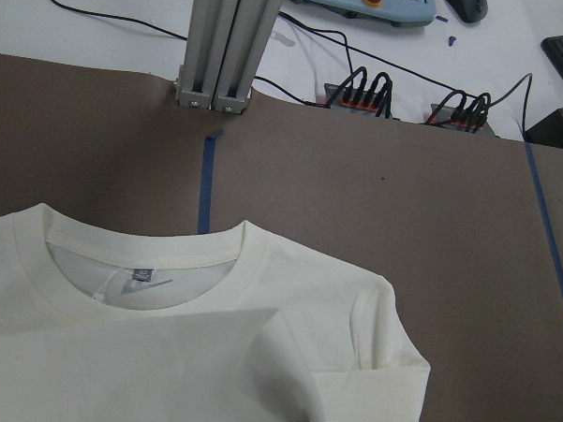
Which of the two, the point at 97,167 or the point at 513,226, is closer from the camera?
the point at 97,167

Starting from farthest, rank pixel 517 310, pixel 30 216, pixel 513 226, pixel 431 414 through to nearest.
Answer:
pixel 513 226 → pixel 517 310 → pixel 431 414 → pixel 30 216

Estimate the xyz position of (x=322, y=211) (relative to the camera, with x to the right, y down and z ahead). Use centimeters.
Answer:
(4.0, 0.1, 42.6)

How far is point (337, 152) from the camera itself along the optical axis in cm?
46.1

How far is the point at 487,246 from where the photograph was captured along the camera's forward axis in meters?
0.47

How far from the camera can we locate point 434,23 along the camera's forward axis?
29.76 inches

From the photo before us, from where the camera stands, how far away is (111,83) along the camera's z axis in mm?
413

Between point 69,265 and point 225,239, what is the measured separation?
0.410ft

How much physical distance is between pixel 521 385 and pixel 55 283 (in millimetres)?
426

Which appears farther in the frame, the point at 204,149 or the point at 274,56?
the point at 274,56

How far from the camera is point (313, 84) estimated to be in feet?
2.03

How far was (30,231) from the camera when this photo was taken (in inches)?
13.37

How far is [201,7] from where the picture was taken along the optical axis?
0.34 metres

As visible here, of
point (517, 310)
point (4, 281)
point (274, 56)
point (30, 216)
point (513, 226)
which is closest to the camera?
point (4, 281)

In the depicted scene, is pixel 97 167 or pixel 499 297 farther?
pixel 499 297

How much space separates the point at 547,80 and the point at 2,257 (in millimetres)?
877

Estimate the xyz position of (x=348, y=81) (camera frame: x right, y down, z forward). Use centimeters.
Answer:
(8.6, -16.7, 56.5)

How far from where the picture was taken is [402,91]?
668 mm

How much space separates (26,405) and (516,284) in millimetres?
453

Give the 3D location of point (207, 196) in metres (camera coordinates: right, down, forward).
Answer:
(-0.067, -0.014, 0.397)

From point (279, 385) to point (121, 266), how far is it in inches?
7.76

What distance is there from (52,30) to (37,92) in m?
0.20

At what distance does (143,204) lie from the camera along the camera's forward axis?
0.38 meters
